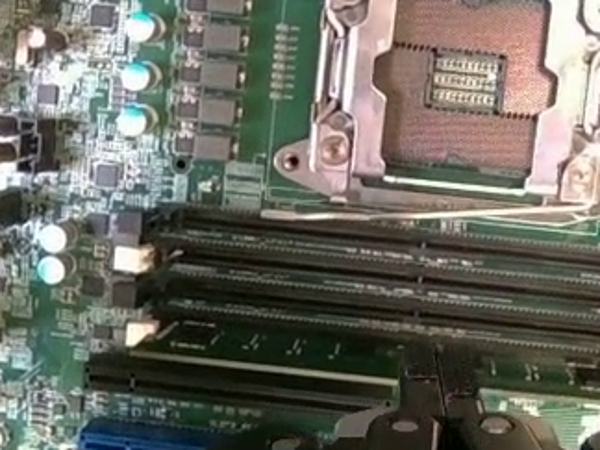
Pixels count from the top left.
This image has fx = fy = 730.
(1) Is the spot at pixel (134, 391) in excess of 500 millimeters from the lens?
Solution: no
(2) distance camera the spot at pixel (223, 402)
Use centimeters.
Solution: Roughly 22 centimeters.
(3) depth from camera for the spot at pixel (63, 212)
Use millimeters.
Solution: Its depth is about 224 millimeters.
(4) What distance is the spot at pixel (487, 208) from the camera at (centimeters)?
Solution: Close to 20 centimeters.
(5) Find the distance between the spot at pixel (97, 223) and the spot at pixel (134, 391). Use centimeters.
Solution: ~5 centimeters
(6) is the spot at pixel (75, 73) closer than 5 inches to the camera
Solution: no
